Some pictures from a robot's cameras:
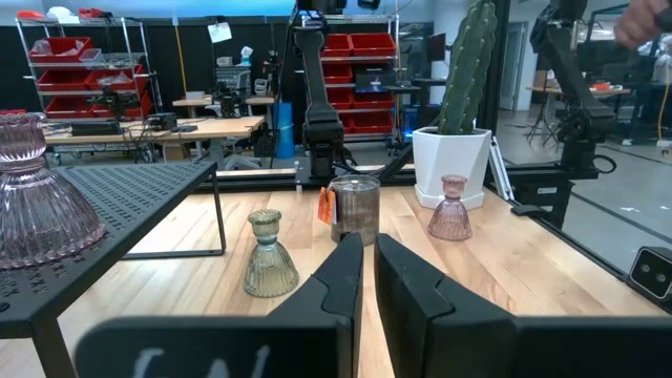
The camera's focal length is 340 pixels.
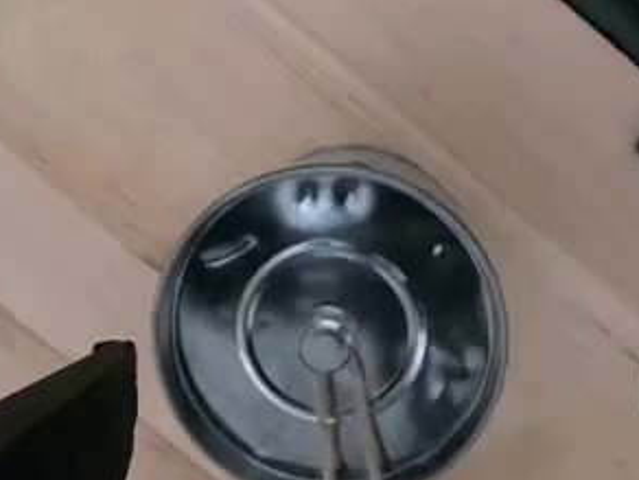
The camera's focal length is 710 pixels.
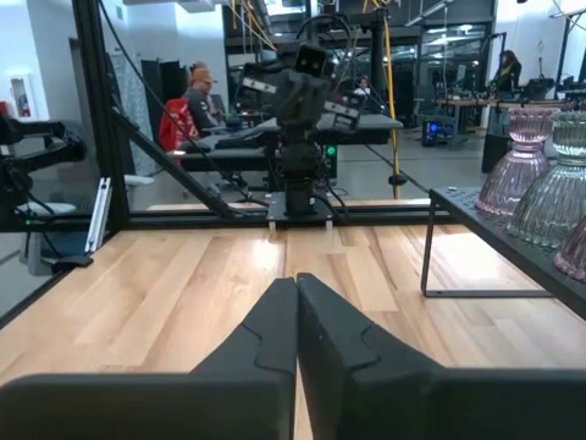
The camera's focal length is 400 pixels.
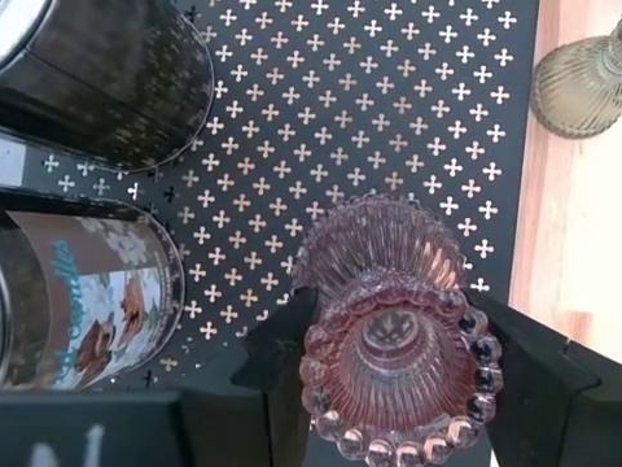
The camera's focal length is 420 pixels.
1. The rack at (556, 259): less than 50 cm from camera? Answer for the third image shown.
yes
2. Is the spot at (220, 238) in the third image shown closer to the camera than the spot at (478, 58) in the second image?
no
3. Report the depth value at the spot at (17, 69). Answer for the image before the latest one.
about 288.6 cm
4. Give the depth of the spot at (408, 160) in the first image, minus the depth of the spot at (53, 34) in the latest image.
68.3 cm
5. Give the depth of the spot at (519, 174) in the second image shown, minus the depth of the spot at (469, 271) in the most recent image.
6.3 cm
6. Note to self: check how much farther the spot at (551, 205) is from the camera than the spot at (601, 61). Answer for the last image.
about 5.3 cm
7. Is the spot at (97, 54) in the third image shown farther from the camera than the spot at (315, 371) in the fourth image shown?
yes
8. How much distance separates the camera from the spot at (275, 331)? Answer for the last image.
about 8.0 cm
